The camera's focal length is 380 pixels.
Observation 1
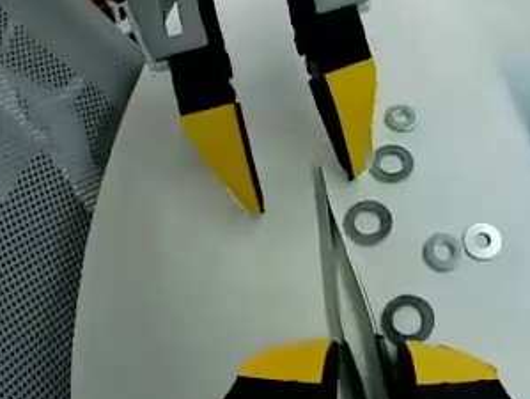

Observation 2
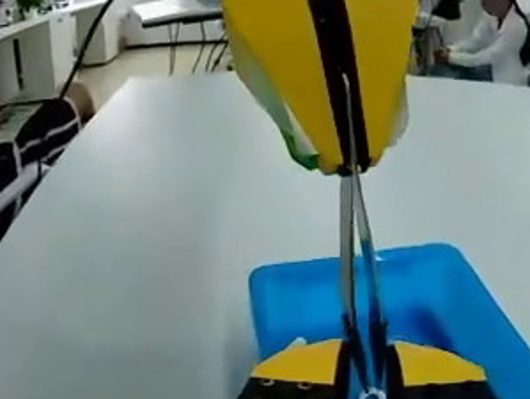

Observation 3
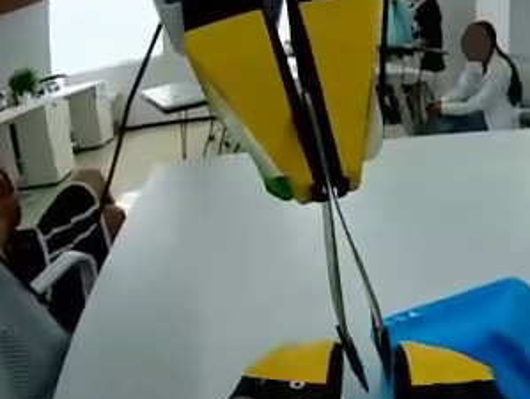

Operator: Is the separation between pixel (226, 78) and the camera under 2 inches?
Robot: no
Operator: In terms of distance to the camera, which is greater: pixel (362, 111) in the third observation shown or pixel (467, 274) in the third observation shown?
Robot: pixel (467, 274) in the third observation shown
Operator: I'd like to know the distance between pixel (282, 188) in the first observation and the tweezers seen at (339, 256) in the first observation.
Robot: 1.6 inches
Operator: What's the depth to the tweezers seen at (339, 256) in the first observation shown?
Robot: 5.7 inches
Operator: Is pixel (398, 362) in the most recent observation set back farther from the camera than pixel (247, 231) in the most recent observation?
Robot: no
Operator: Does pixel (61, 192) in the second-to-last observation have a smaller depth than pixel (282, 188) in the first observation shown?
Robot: no
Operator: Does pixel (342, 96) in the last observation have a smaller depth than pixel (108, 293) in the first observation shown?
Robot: yes
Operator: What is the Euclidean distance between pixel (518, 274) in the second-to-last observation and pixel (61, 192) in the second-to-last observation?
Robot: 17.2 inches
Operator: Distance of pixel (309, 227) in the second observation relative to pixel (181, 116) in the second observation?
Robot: 11.7 inches
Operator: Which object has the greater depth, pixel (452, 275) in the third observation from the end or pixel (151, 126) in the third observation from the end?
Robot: pixel (151, 126) in the third observation from the end
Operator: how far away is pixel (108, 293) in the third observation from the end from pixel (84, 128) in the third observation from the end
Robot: 4.8 inches
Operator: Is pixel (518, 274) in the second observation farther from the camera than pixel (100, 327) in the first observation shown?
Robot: yes
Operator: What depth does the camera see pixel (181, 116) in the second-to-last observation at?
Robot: 20.4 inches
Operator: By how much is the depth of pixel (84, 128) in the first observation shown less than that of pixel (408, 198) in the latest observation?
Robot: 10.1 inches
